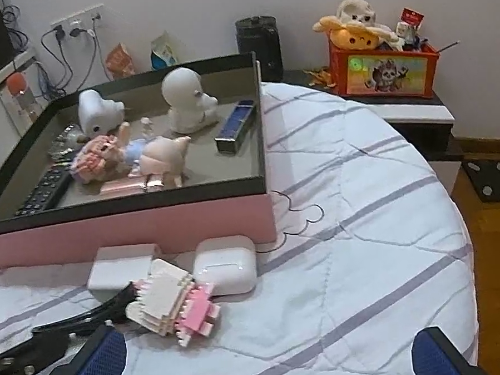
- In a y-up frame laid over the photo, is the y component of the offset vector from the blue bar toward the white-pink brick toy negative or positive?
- Negative
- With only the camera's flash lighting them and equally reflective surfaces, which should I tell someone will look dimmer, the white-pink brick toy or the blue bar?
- The blue bar
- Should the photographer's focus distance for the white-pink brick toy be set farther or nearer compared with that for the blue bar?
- Nearer
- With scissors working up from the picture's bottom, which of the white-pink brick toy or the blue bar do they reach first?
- The white-pink brick toy
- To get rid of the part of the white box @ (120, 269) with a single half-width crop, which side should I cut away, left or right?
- Left
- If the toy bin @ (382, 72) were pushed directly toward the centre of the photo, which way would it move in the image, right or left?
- Left
